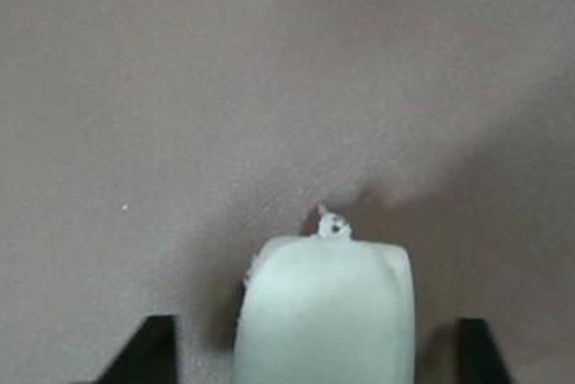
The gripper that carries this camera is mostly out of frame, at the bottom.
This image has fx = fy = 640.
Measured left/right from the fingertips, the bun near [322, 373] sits 0.4 cm right.
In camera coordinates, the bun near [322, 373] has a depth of 12.2 cm.
